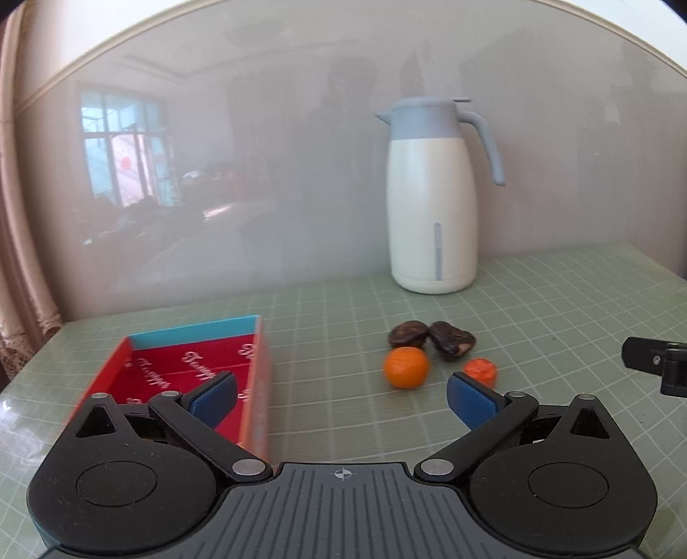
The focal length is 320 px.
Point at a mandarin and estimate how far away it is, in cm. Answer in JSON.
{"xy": [406, 367], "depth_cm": 25.9}
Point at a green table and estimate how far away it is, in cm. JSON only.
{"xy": [558, 310], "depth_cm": 34.3}
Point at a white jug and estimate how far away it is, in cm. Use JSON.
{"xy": [434, 215], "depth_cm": 37.9}
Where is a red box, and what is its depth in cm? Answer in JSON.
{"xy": [256, 344], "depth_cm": 26.2}
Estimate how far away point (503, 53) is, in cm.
38.6
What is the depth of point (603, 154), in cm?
45.3
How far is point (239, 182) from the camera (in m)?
0.47
